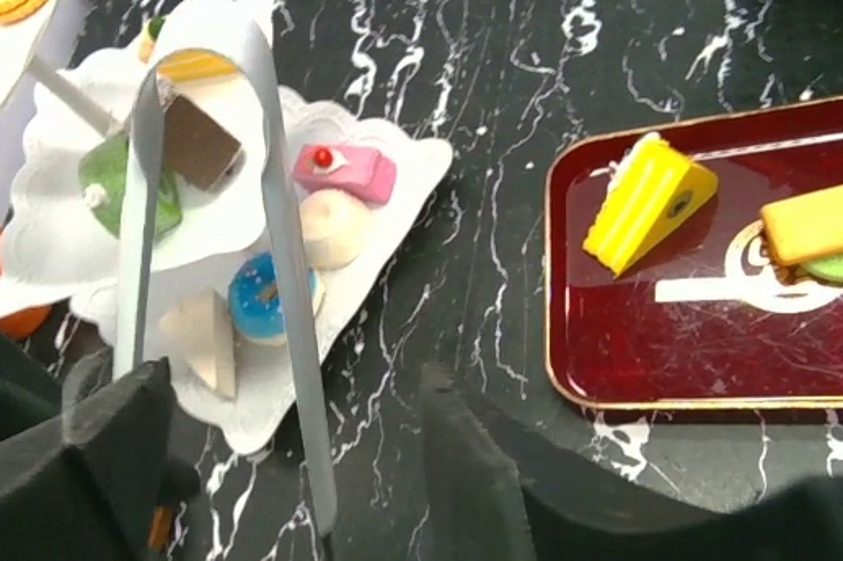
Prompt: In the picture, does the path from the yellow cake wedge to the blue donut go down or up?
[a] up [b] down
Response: b

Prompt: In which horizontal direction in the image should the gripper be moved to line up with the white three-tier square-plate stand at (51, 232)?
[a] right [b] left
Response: b

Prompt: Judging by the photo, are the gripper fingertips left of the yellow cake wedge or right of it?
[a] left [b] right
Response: a

